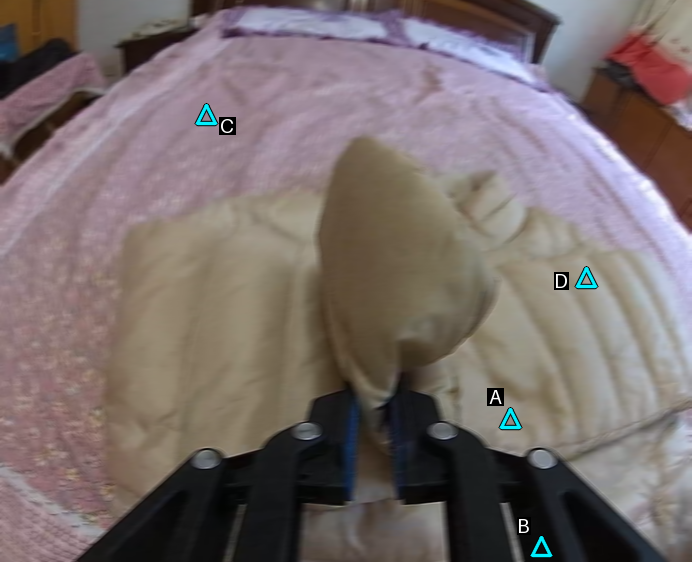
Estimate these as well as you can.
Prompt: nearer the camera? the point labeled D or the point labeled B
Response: the point labeled B

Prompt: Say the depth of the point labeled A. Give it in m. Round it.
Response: 0.14 meters

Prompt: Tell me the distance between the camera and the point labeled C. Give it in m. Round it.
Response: 0.41 meters

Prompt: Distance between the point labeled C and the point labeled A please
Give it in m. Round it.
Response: 0.52 meters

